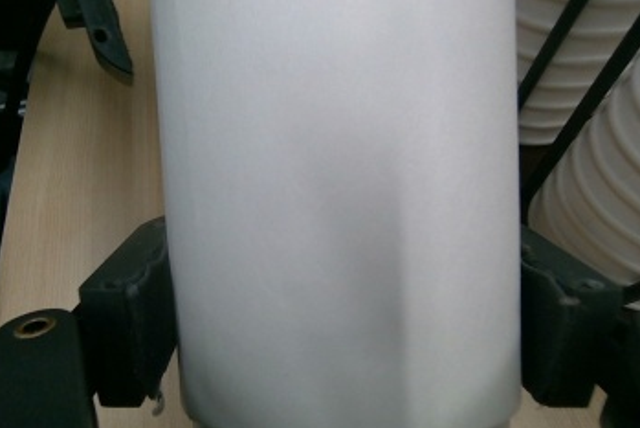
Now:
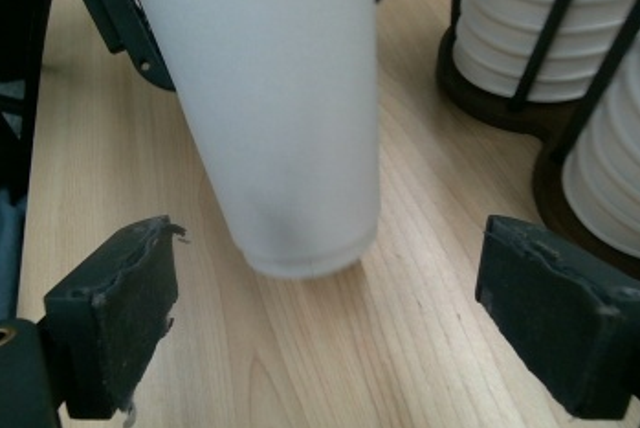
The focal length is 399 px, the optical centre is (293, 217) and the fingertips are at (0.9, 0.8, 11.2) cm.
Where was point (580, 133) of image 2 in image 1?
[565, 150]
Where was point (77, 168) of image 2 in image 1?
[68, 151]
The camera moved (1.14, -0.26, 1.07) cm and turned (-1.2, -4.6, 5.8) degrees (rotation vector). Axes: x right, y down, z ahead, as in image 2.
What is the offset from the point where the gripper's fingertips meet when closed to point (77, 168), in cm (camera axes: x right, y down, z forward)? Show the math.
Match in image 1: (68, 151)
Lens distortion: small
With the camera's turn undone = (68, 151) rotated by (1.2, 4.6, -5.8) degrees = (102, 166)
Parallax in x = 102 - 77 = 25 px
Pixels from centre = 102 - 293 = -191 px
Depth = (focal length × move right - pixels from centre × move ahead) / parallax = (399 × 1.14 - (-191) × 1.07) / 25 = (454.86 - (-204.37)) / 25 = 659.23 / 25 = 26.4 cm
Right of the camera = (x - centre x) × depth / focal length = (77 - 293) × 26.4 / 399 = -14.3 cm
Down from the camera = (y - centre y) × depth / focal length = (168 - 217) × 26.4 / 399 = -3.2 cm
From the fingertips = (right, down, depth) - fingertips = (-14.3, -3.2, 26.4) - (0.9, 0.8, 11.2) = (-15.2, -4.0, 15.2) cm
Between the fingers? no
